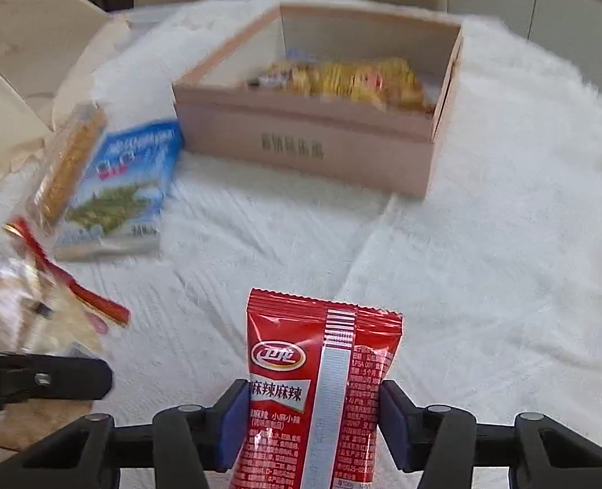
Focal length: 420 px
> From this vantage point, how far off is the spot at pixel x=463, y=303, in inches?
The spot at pixel x=463, y=303 has a depth from the camera of 9.2in.
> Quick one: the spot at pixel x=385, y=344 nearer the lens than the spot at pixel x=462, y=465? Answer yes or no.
No.
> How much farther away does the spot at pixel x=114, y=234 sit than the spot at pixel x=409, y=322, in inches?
The camera's distance to the spot at pixel x=114, y=234 is greater than its distance to the spot at pixel x=409, y=322 by 2.2in.
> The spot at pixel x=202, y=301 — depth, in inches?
The distance between the lens and the spot at pixel x=202, y=301 is 9.9in.
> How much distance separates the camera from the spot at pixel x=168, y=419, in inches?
The distance between the lens and the spot at pixel x=168, y=419 is 3.3in.
